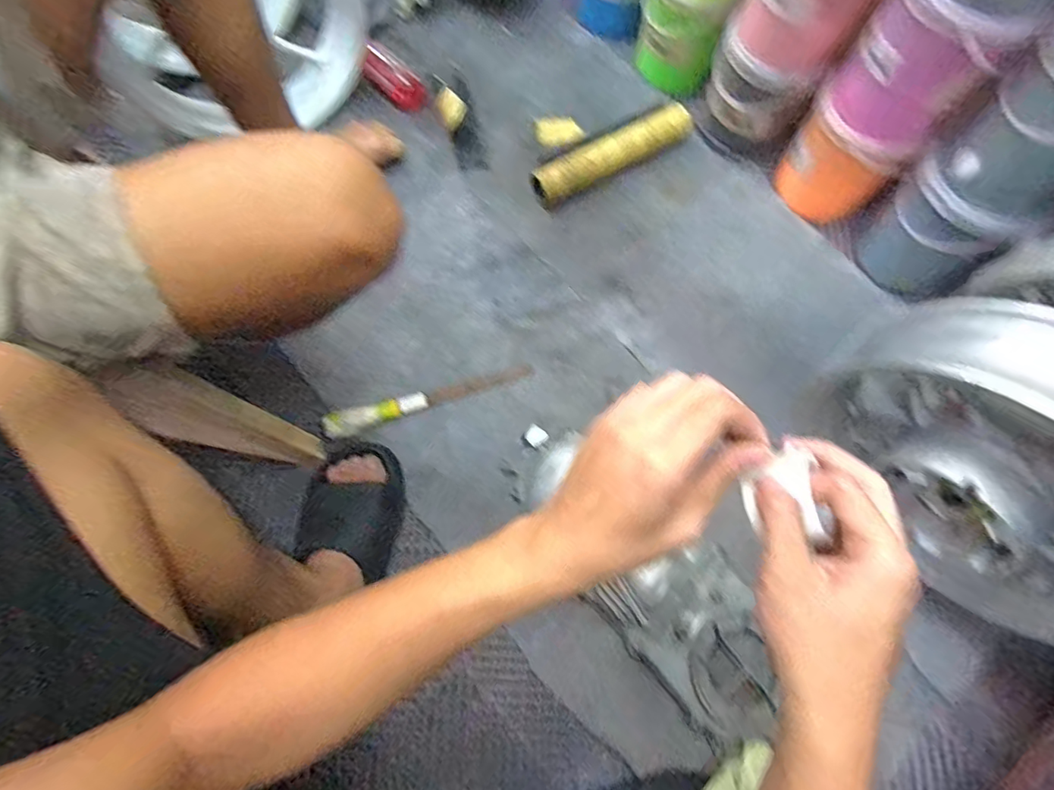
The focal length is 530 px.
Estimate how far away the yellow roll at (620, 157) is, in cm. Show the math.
Edge pixels: (533, 189), (690, 112)
Physical size across the line of sight ≈ 28.5 cm
Apparent size = sqrt((690 - 533)^2 + (189 - 112)^2) = 175 px
Distance = focal length * physical size / apparent size = 530 * 28.5 / 175 = 86.3 cm
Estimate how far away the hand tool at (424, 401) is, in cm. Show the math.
Edge pixels: (320, 425), (531, 373)
Physical size across the line of sight ≈ 30.7 cm
Apparent size = sqrt((531 - 320)^2 + (425 - 373)^2) = 217 px
Distance = focal length * physical size / apparent size = 530 * 30.7 / 217 = 75.0 cm
